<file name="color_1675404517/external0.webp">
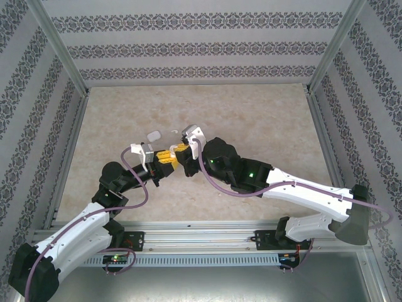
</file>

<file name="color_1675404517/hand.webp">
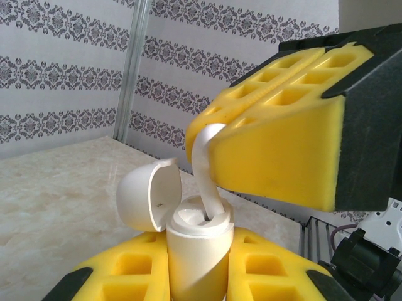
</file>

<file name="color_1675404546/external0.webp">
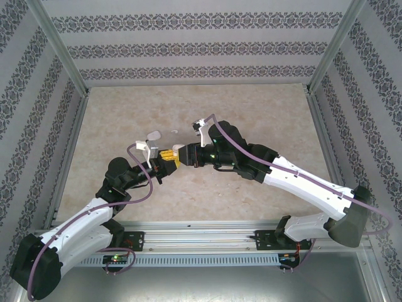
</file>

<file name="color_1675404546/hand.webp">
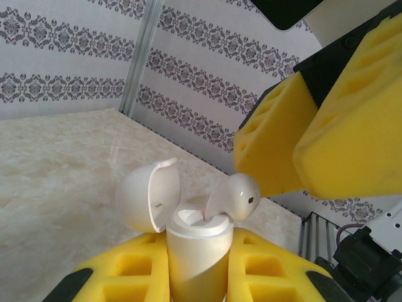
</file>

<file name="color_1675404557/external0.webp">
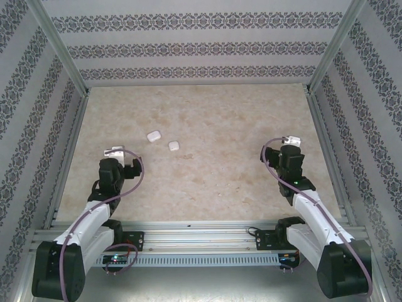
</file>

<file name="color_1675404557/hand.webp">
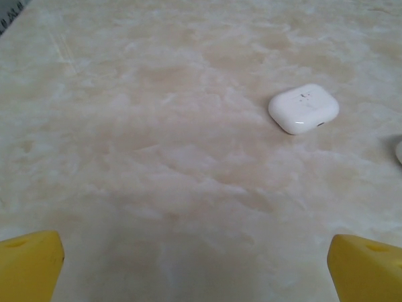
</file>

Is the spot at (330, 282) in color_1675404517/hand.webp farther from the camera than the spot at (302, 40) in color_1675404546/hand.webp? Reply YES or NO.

NO

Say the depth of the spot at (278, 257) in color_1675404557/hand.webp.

0.178 meters

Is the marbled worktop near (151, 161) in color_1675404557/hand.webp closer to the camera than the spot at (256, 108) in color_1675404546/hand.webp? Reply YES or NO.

NO

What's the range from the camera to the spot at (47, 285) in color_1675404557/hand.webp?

0.086 meters

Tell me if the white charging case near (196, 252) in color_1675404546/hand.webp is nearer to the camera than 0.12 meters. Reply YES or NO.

YES

